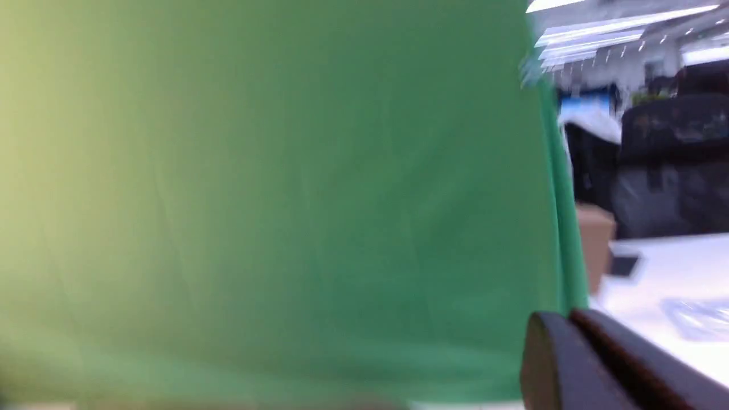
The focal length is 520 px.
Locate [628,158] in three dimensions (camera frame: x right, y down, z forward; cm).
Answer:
(57.5, -12.8, 117.6)

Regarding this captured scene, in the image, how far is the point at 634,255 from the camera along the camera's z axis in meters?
1.110

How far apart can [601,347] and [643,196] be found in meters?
1.241

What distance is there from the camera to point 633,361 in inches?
3.41

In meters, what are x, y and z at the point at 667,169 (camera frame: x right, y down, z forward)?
(0.660, -0.100, 1.168)

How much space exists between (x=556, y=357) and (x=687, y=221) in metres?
1.297

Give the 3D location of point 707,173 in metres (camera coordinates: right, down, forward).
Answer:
(0.743, -0.090, 1.158)

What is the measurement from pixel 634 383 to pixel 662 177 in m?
1.255

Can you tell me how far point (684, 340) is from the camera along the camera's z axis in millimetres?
764

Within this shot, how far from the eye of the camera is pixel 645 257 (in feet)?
3.594

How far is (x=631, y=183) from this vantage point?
1187 millimetres

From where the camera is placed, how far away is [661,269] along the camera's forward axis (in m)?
1.019

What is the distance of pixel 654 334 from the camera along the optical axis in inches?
31.42

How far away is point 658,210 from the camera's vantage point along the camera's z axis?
1.192 meters

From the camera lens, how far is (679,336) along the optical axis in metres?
0.782

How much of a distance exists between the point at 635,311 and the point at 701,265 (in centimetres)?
23.4

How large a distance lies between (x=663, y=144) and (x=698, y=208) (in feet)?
0.553
